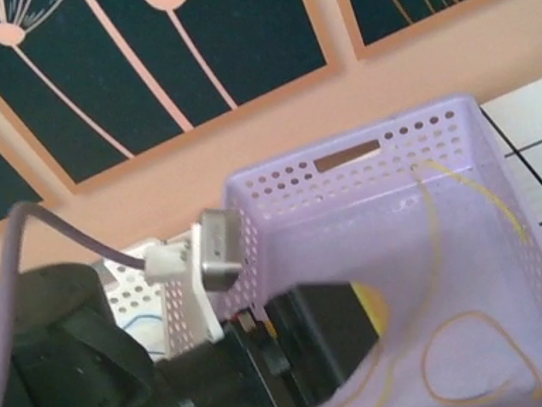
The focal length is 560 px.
Out of the point at column 431, row 170 and the point at column 340, row 291, the one further from the camera is the point at column 431, row 170.
Out of the point at column 7, row 317 and the point at column 346, row 140, the one further from the camera is the point at column 346, row 140.
The distance of the point at column 124, row 106 from the point at column 378, row 23 is about 10.8in.
The z-distance from the camera to the point at column 378, row 23 is 23.0in.
The point at column 124, row 106 has a depth from the camera of 23.4in.
In the real scene, the point at column 431, row 170 and the point at column 340, row 291 are separated by 11.9in, point to point.
Going straight from the point at column 415, row 24 to the point at column 7, row 317 covers 19.7in.
